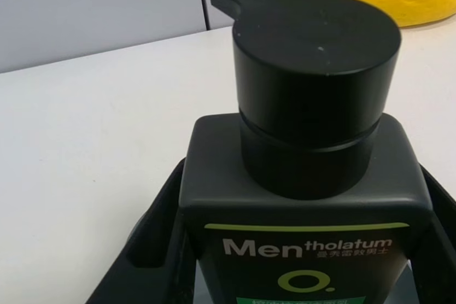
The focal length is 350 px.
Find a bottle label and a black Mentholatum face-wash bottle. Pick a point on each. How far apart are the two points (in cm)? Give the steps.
Bottle label: pixel (307, 276), depth ~ 10.4 cm
Black Mentholatum face-wash bottle: pixel (307, 205), depth ~ 8.4 cm
Difference in the image plane ~ 2.3 cm
Depth difference = 10.4 - 8.4 = 2.0 cm
Total distance = sqrt(difference in the image plane**2 + depth difference**2) = sqrt(2.3**2 + 2.0**2) = 3.0 cm
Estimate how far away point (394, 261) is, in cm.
10.0
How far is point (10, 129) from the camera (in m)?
0.271
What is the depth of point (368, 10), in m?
0.075
